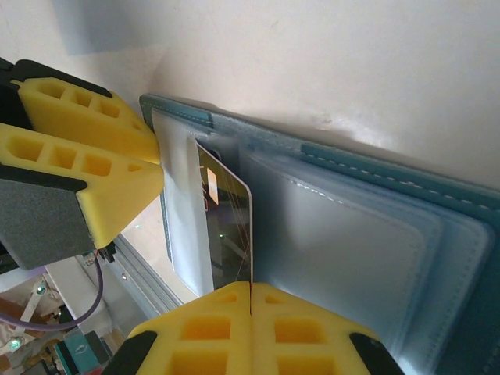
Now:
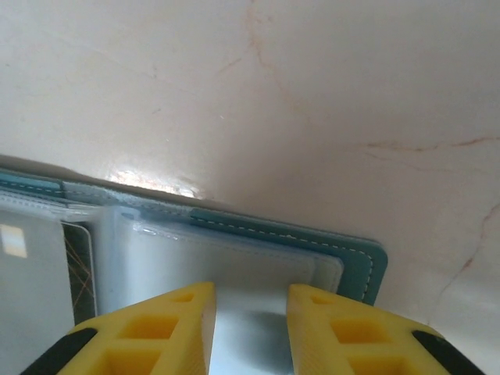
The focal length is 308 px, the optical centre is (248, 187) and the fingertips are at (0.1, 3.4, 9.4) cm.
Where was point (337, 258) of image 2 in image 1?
[483, 224]
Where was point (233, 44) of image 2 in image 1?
out of view
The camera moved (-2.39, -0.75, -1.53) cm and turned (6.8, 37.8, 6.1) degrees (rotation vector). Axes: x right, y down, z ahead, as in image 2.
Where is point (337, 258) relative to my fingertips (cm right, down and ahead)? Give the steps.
Same point in image 1: (483, 224)
Lens distortion: small
Without the rotation = (483, 224) rotated by (-6.8, -37.8, -6.1) degrees = (251, 240)
Shift in x = 251 - 337 = -86 px
Pixels from centre = 251 - 248 = 3 px
Depth = (focal length * move right - pixels from centre * move ahead) / shift = (308 * (-2.39) - 3 * (-1.53)) / (-86) = (-736.12 - (-4.59)) / (-86) = -731.53 / (-86) = 8.5 cm
Right of the camera = (x - centre x) * depth / focal length = (337 - 248) * 8.5 / 308 = 2.5 cm
Down from the camera = (y - centre y) * depth / focal length = (258 - 187) * 8.5 / 308 = 2.0 cm
From the fingertips = (right, down, depth) - fingertips = (2.5, 2.0, 8.5) - (0.1, 3.4, 9.4) = (2.4, -1.4, -0.9) cm
Is that point where the fingertips would close? maybe
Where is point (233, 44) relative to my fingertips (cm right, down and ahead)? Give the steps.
Same point in image 1: out of view, so can't triangulate
Depth: about 7.5 cm
Right of the camera = (x - centre x) * depth / focal length = (233 - 248) * 7.5 / 308 = -0.4 cm
Down from the camera = (y - centre y) * depth / focal length = (44 - 187) * 7.5 / 308 = -3.5 cm
From the fingertips = (right, down, depth) - fingertips = (-0.4, -3.5, 7.5) - (0.1, 3.4, 9.4) = (-0.5, -6.9, -1.9) cm
Is that point where the fingertips would close? no
